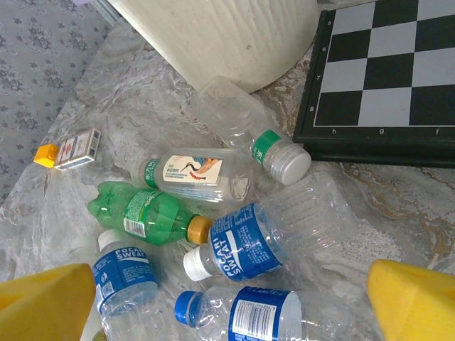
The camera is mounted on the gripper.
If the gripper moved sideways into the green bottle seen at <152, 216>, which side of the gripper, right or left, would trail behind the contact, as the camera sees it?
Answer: Right.
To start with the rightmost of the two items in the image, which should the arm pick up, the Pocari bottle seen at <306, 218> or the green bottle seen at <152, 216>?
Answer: The Pocari bottle.
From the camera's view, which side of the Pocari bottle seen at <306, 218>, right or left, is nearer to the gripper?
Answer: Left.
